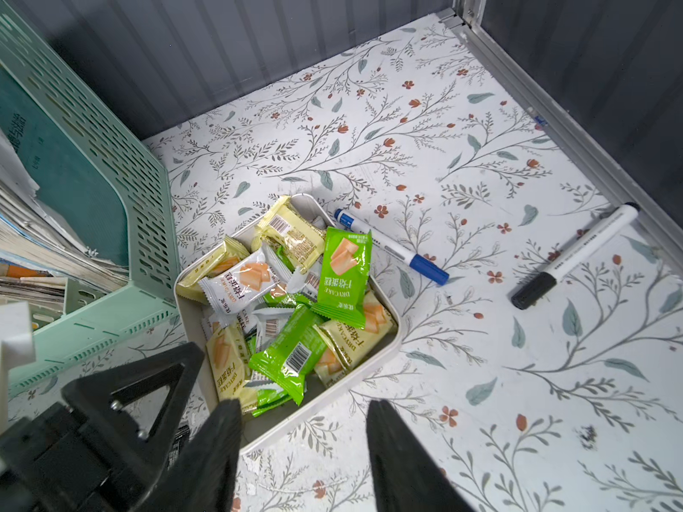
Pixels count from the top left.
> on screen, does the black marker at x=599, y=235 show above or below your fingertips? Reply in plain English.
In the camera image, the black marker at x=599, y=235 is above the fingertips.
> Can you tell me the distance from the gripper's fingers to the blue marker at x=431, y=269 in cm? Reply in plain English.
The Euclidean distance from the gripper fingertips to the blue marker at x=431, y=269 is 24.0 cm.
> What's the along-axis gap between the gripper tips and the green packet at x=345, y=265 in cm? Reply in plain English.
Measured along the approach axis, the fingertips are short of the green packet at x=345, y=265 by 17.1 cm.
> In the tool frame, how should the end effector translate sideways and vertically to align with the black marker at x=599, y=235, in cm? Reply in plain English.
To line the gripper up with the black marker at x=599, y=235 in its own frame, it should move 27.4 cm right and 2.1 cm down.
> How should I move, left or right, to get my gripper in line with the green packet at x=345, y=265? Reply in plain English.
Relative to the end effector, the green packet at x=345, y=265 falls on the right.
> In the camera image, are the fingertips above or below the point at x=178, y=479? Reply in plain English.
The fingertips appear above the point at x=178, y=479 in the camera image.
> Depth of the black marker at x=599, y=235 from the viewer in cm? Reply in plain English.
In camera coordinates, the black marker at x=599, y=235 has a depth of 27.0 cm.
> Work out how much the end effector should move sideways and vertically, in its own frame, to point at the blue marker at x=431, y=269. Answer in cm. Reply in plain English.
The alignment correction needed for the blue marker at x=431, y=269 in the tool frame is 12.6 cm right and 6.0 cm down.
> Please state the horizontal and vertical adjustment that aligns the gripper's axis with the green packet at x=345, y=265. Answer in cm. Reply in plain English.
To center the green packet at x=345, y=265 on the tool axis, the gripper moves 3.4 cm right and 4.3 cm down.
